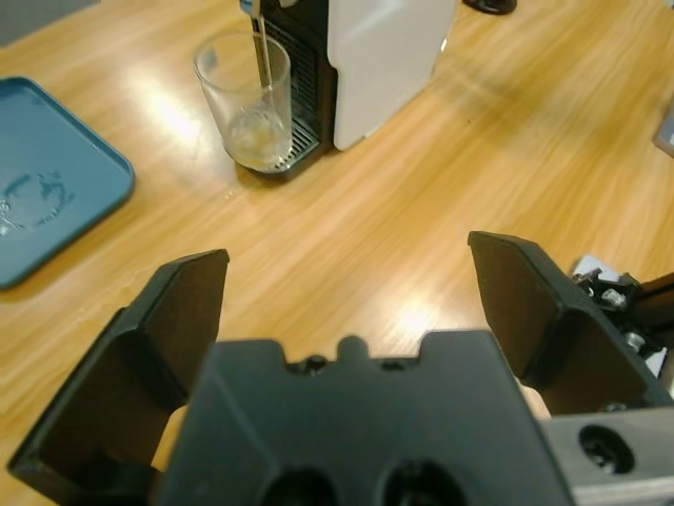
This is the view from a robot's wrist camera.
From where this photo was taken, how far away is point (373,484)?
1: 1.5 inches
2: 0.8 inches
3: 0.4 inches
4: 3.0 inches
1: 1.5 inches
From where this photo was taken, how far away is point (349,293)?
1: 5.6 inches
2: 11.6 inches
2: 11.6 inches
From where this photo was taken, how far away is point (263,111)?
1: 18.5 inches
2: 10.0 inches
2: 10.0 inches
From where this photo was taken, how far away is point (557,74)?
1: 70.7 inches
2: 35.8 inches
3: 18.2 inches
3: 18.2 inches
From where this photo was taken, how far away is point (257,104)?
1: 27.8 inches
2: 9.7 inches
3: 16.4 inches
2: 9.7 inches
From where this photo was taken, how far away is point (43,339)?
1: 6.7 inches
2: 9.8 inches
2: 9.8 inches
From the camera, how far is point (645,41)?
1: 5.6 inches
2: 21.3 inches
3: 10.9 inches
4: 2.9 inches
2: 21.3 inches
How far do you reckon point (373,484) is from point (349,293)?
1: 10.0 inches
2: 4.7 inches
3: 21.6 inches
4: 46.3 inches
1: 10.0 inches
